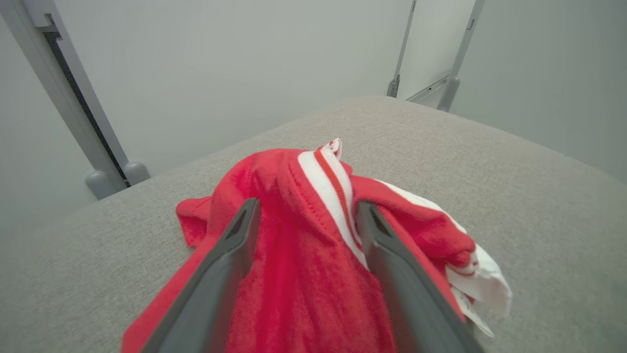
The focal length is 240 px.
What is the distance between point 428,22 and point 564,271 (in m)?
1.098

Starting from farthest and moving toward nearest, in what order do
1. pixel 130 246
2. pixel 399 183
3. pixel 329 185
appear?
pixel 399 183, pixel 130 246, pixel 329 185

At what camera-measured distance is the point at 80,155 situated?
0.415 metres

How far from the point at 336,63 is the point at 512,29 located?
605mm

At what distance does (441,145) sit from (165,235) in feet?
1.056

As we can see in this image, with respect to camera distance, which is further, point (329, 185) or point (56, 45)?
point (56, 45)

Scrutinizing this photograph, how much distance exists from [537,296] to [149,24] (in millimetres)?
594

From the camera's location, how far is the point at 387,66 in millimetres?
902

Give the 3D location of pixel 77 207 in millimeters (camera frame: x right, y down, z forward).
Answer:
(-458, 39, 447)

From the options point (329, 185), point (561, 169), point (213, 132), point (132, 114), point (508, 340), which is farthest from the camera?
point (213, 132)

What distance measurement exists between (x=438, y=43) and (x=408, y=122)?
3.339 ft

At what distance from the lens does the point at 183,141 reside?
0.526m

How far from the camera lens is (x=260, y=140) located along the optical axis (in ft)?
1.017

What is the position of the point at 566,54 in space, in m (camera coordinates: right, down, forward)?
(0.775, -0.406, 0.672)

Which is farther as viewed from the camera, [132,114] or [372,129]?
[132,114]

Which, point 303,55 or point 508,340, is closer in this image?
point 508,340

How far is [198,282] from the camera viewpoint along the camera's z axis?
0.066m

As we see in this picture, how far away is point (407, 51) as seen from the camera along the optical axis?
3.082 feet

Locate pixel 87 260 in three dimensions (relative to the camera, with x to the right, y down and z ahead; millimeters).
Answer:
(-158, 51, 161)

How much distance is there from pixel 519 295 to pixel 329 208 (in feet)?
0.527

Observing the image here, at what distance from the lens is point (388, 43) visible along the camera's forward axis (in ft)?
2.740

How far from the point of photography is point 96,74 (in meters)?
0.368

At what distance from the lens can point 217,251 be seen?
77mm
